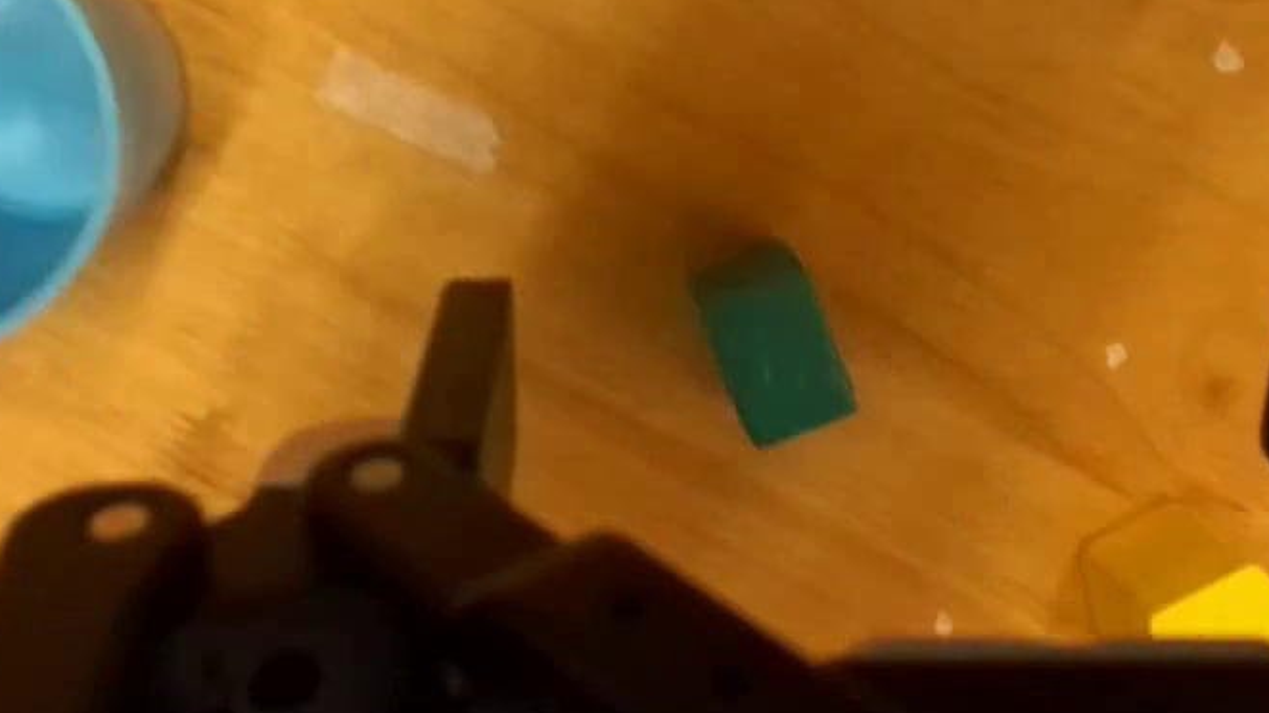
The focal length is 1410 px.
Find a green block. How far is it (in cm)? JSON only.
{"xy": [775, 347], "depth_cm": 27.4}
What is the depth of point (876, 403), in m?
0.318
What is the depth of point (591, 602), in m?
0.091
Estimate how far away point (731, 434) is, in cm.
31.5
